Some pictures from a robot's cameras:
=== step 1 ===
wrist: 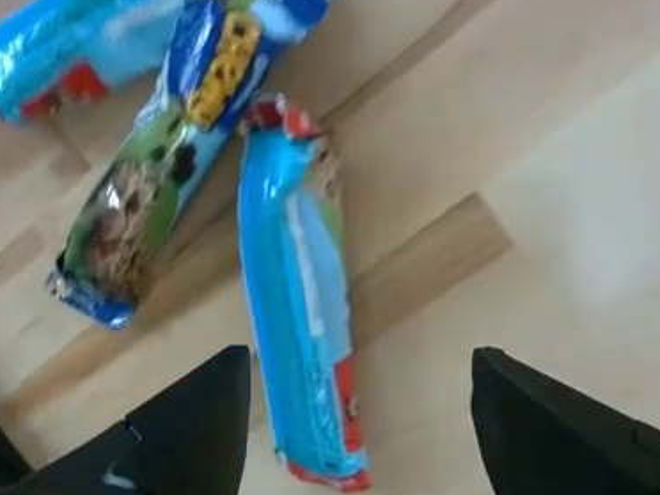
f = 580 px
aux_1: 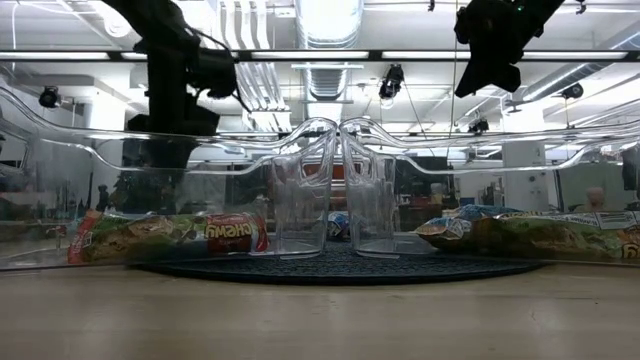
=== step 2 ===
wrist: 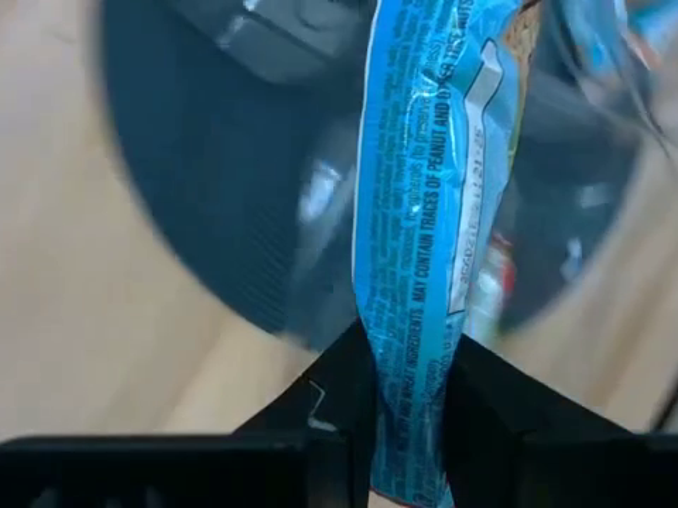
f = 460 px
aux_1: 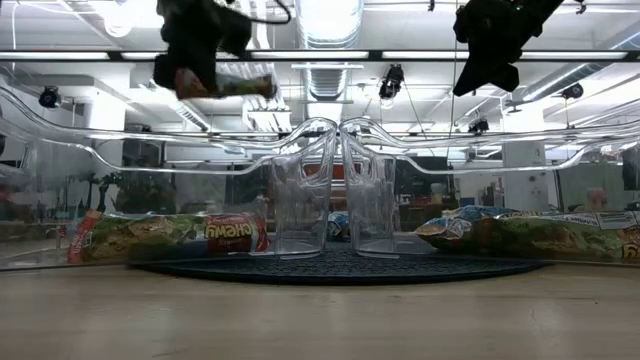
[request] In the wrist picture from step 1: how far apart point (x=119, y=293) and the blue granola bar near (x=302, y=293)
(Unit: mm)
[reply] 66 millimeters
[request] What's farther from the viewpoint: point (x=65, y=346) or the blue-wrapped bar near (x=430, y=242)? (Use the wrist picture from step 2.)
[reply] point (x=65, y=346)
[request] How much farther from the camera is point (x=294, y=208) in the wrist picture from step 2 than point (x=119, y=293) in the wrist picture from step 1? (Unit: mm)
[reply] 80 millimeters
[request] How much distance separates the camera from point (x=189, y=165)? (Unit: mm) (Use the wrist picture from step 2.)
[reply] 253 millimeters
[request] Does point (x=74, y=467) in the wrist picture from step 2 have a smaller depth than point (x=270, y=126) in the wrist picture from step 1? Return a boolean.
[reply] true
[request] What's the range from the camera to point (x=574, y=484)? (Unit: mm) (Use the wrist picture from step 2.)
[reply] 44 millimeters
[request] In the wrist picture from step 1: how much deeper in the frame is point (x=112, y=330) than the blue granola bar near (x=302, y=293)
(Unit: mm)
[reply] 36 millimeters
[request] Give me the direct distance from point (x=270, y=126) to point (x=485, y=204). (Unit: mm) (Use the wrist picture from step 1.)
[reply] 73 millimeters
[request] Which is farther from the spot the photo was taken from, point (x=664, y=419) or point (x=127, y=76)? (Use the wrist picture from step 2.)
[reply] point (x=664, y=419)
